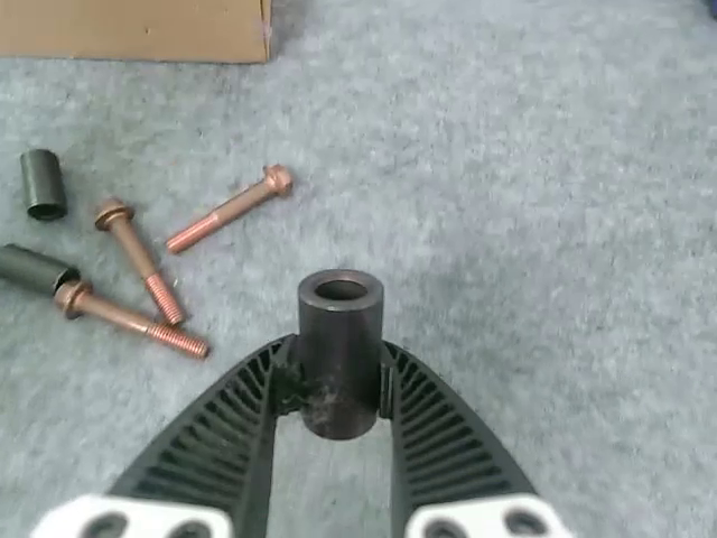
The segment joining pixel (96, 209) and the dark sleeve at (338, 319) has a length of 22 cm.
Between pixel (16, 392) and the dark sleeve at (338, 319), the one closer to the camera is the dark sleeve at (338, 319).
The range from the camera to pixel (571, 494) is 25 cm.
